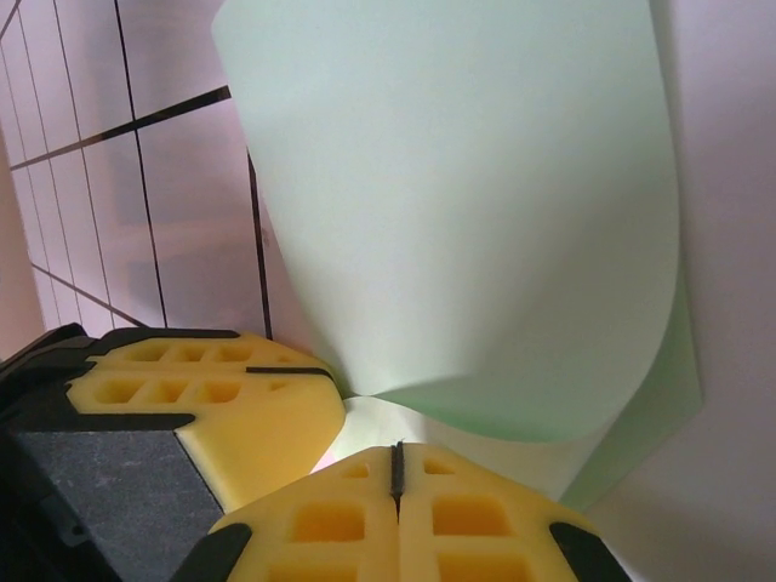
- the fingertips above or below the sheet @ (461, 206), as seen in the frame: below
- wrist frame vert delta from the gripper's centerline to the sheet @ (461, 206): up: 0.046 metres
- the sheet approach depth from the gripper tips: 0.023 metres
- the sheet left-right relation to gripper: right
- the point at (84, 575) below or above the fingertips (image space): below
